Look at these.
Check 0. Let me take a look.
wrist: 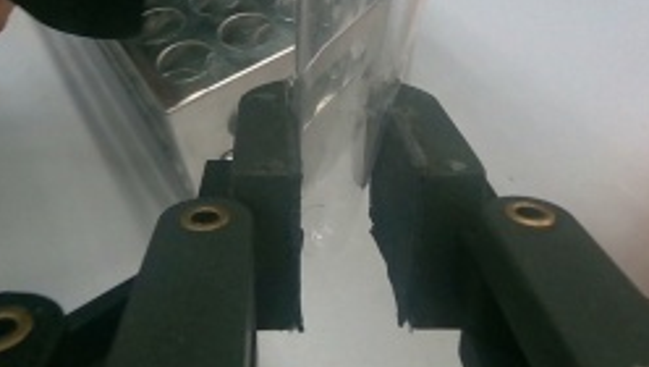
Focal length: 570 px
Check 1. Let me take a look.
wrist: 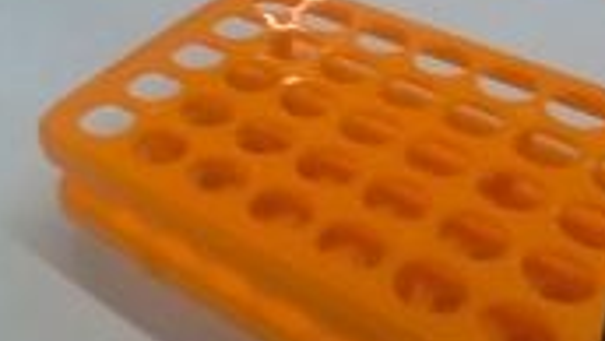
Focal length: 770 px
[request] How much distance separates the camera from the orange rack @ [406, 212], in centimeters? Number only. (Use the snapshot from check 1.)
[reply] 21.5
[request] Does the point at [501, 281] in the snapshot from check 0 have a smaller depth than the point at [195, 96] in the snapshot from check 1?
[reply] Yes
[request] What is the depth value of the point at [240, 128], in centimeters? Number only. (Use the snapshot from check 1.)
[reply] 23.8
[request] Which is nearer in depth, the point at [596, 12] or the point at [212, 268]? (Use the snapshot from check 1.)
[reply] point at [212, 268]
